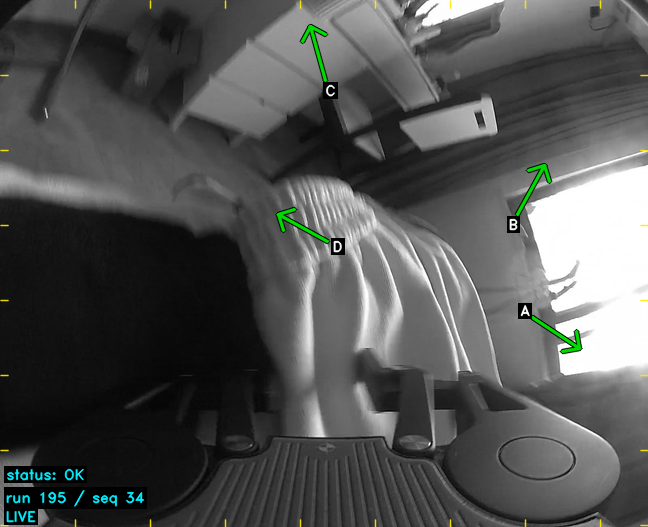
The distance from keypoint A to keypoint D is 1.94 meters.
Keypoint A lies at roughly 1.31 meters from the camera.
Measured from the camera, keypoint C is 0.63 meters away.
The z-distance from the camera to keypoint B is 1.31 meters.
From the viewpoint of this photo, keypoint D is 0.16 meters away.
